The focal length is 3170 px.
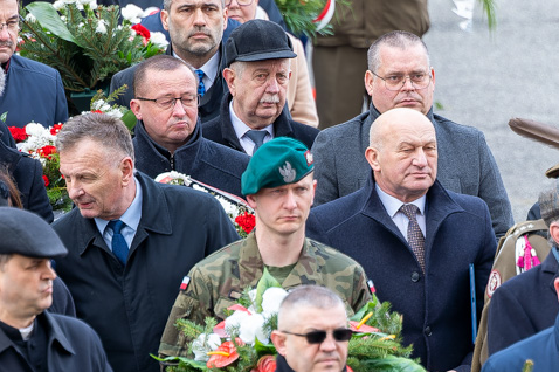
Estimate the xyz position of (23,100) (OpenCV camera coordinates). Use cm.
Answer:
(-122, -41, 1515)

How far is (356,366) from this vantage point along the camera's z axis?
1087 cm

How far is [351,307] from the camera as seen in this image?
38.8 ft

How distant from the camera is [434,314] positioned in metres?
13.0

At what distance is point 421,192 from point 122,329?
1.43 m

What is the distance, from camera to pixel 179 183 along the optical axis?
543 inches

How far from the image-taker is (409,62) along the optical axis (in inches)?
568

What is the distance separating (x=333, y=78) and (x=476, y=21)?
35.2 ft

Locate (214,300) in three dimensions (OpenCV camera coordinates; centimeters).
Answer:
(-24, 43, 1182)

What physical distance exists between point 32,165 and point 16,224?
3.24 meters

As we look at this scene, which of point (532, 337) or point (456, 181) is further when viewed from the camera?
point (456, 181)

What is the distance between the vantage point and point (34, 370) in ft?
33.7

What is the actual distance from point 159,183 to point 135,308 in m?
0.77

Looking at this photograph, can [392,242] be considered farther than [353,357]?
Yes

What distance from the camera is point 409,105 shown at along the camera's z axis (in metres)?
14.4

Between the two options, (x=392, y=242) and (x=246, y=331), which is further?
(x=392, y=242)

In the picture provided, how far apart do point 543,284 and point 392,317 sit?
0.61 metres

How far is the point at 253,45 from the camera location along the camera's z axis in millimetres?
14941

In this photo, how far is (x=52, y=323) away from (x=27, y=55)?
6084 mm

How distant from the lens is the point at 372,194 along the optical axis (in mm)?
13188

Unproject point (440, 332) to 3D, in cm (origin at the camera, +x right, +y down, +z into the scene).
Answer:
(66, 60, 1302)
